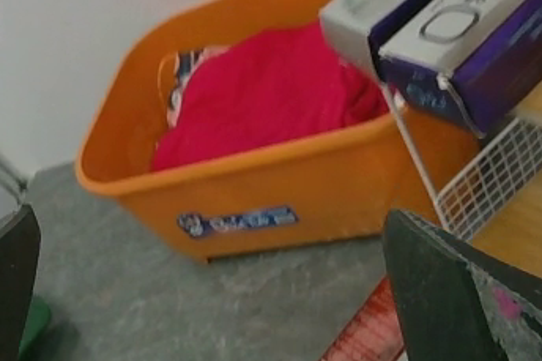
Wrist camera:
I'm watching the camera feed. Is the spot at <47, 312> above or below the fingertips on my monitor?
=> below
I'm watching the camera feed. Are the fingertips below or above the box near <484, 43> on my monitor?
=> below
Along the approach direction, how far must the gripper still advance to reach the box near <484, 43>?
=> roughly 0.123 m
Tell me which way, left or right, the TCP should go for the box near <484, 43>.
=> right
